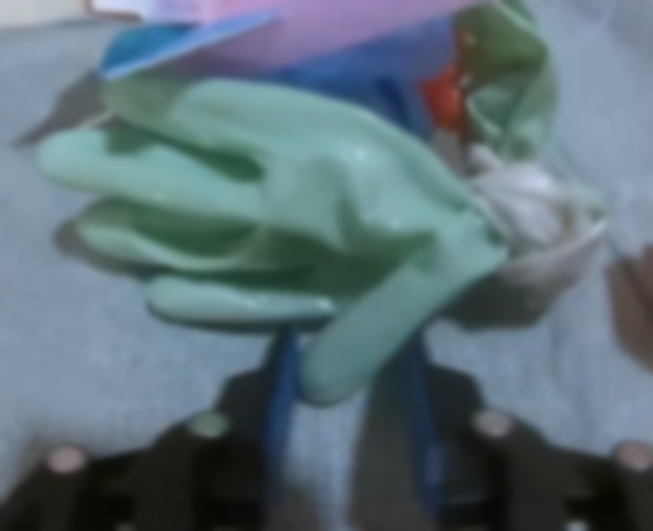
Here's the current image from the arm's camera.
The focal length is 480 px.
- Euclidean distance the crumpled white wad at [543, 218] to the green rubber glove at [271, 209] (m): 0.063
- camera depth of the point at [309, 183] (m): 0.100
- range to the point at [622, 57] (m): 0.230
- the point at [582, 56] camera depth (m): 0.232
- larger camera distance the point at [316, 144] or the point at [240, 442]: point at [316, 144]
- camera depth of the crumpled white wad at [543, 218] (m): 0.103
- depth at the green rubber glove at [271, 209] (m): 0.103
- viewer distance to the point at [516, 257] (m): 0.107
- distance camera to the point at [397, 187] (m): 0.100
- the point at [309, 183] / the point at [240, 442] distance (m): 0.054
